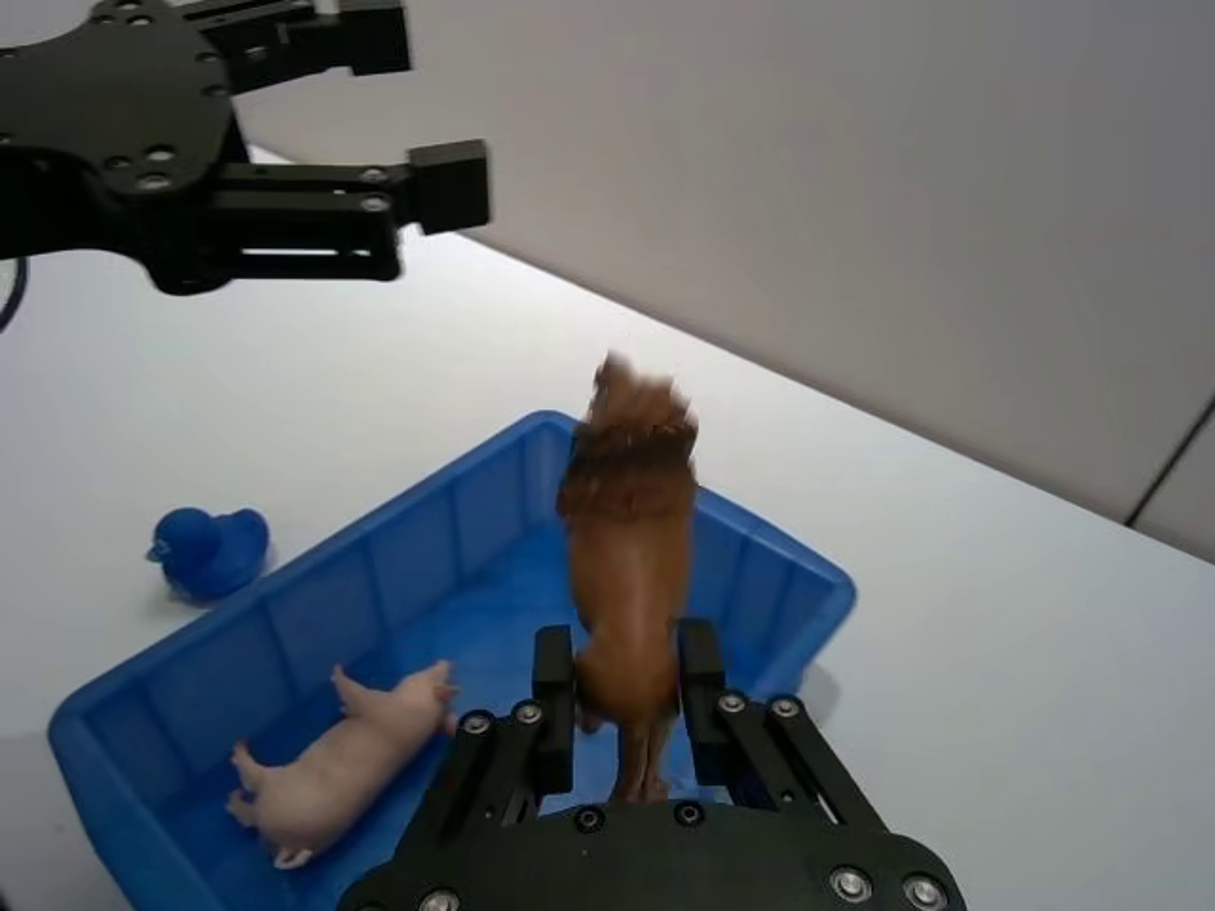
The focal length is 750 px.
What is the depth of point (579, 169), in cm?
59.3
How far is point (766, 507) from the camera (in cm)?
44.0
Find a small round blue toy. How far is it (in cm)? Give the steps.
Position in the image: (209, 555)
Endpoints: (206, 600), (208, 515)
Size in the image = sqrt((208 - 206)^2 + (600 - 515)^2) = 85 px
Real size: about 4.2 cm
Distance = focal length * real size / size in the image = 750 * 4.2 / 85 = 37.1 cm
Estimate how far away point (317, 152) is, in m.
0.804
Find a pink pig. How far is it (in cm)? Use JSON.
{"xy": [306, 805], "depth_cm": 25.9}
